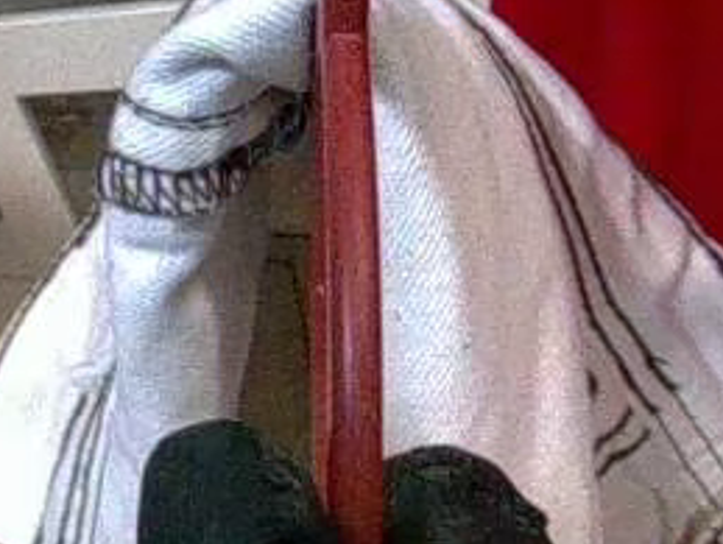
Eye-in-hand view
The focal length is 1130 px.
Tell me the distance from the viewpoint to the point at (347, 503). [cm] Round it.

8 centimeters, roughly.

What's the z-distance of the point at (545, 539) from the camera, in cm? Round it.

I'd estimate 8 centimeters.

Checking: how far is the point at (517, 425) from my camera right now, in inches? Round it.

The depth is 5 inches.

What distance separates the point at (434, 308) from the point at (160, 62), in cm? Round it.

Close to 4 centimeters.

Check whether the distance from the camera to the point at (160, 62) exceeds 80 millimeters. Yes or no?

Yes.

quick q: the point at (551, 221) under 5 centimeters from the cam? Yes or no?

No.

